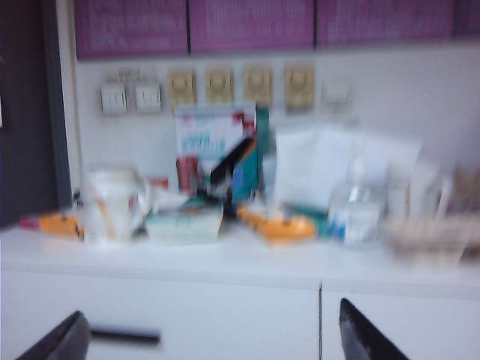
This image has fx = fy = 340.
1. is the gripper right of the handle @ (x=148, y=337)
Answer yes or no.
Yes.
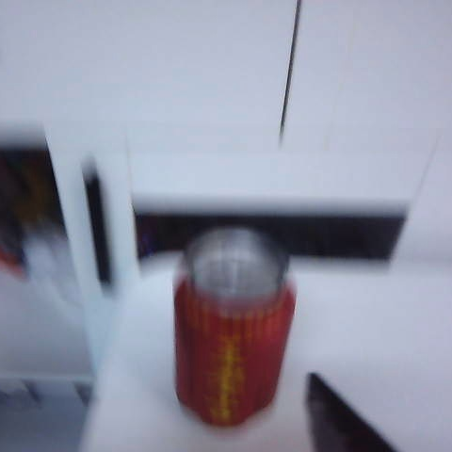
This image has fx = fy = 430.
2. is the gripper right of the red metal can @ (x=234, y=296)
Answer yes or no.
No.
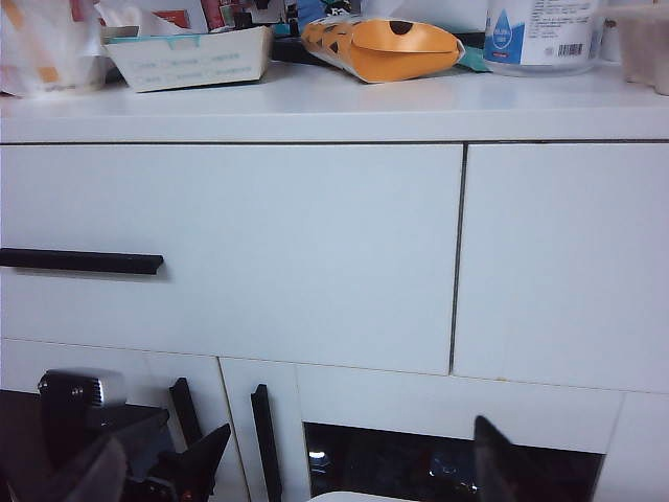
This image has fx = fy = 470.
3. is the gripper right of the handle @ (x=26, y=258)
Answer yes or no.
Yes.
